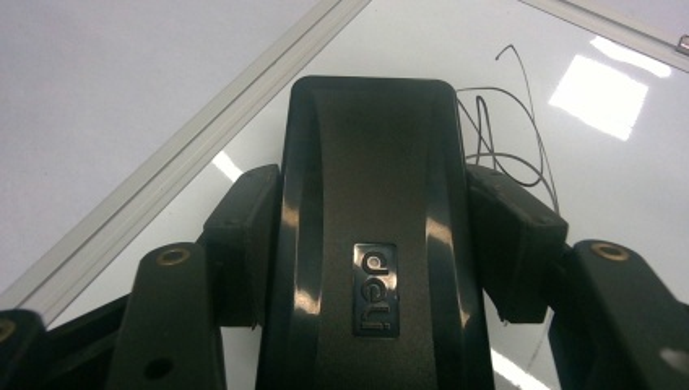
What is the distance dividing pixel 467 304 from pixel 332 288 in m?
0.028

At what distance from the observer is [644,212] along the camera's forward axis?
12.7cm

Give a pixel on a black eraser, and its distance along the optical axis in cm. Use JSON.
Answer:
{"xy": [374, 212], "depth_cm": 8.0}

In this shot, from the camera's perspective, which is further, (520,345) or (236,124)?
(236,124)

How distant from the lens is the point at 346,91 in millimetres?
93

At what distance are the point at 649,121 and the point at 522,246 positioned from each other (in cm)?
12.4

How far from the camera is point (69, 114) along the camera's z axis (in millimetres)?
143

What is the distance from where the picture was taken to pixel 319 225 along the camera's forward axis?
0.257 ft

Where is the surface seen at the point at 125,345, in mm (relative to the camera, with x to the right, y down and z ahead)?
(-30, 21, 48)

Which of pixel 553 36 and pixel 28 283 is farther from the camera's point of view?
pixel 553 36

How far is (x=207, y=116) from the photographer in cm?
14.1

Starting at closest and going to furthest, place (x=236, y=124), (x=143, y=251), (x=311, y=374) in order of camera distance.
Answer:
(x=311, y=374)
(x=143, y=251)
(x=236, y=124)

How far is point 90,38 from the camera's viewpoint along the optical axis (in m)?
0.162

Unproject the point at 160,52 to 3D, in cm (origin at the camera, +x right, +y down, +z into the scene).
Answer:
(-8.3, -6.4, 15.9)

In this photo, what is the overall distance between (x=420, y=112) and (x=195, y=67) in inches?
4.44

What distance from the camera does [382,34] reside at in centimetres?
15.6

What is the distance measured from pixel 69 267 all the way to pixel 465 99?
0.155 meters

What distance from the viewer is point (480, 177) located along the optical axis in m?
0.086
